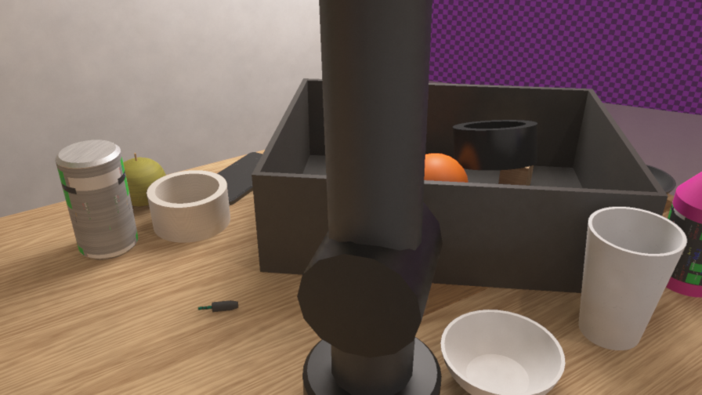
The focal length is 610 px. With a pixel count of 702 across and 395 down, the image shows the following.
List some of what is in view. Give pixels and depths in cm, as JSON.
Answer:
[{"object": "cup", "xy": [624, 273], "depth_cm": 51.8}, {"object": "can", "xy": [97, 198], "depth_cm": 65.1}, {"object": "bowl", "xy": [501, 354], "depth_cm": 55.7}]

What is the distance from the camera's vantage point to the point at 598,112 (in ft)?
2.554

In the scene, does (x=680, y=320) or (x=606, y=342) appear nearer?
(x=606, y=342)

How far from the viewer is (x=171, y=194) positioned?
0.773 metres

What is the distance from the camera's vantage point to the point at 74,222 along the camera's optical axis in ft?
2.198

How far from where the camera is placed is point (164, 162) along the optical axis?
1.128m

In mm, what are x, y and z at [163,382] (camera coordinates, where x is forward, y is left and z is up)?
(533, 164, -161)

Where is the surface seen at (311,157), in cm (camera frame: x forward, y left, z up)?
(91.6, 5.9, 6.0)

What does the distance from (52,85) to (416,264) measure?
789 millimetres

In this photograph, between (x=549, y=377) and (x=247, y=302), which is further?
(x=247, y=302)

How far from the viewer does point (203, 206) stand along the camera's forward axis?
2.323 feet

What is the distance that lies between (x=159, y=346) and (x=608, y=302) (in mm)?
411

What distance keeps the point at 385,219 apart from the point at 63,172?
0.406 meters

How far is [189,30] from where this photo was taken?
3.451ft

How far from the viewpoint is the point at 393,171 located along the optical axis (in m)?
0.378

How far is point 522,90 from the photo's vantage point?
83.9cm

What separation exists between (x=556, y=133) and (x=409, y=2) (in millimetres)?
593

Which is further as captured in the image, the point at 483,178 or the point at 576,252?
the point at 483,178
